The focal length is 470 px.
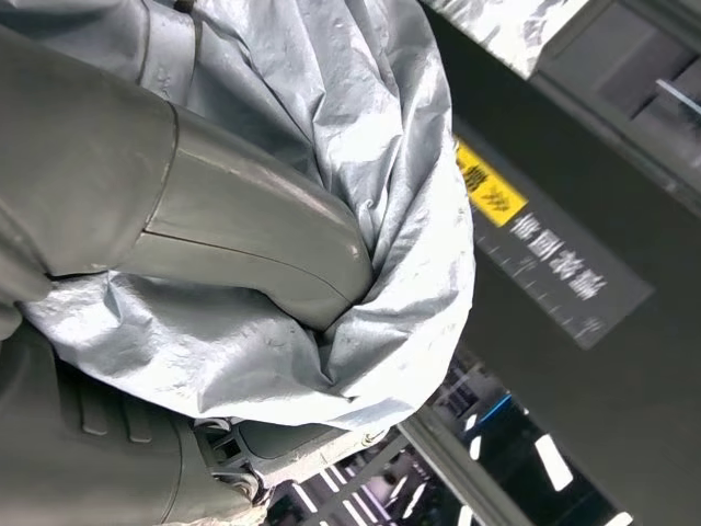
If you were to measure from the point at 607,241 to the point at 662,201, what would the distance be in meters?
0.035

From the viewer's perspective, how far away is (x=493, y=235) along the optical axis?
0.271 m

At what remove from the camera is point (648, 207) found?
0.823 ft

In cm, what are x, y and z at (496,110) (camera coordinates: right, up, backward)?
(8.8, 9.2, -28.3)

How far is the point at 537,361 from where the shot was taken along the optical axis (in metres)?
0.254

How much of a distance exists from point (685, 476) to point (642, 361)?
57 mm

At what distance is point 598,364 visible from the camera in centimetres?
24.5

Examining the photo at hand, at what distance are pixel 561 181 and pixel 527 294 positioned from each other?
6.7cm

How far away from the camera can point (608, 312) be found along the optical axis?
0.813ft

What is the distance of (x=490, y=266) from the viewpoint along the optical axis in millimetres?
268

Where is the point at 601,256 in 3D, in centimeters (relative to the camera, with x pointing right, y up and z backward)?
(13.6, 0.3, -25.3)

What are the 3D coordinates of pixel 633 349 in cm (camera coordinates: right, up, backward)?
(14.7, -4.5, -24.2)

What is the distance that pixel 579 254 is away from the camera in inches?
10.10

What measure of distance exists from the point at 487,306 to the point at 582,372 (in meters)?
0.059

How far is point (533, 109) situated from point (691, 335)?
14.9 cm

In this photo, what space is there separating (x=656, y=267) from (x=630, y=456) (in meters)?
0.098

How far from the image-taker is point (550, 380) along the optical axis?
0.250 m

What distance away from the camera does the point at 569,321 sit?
0.828ft
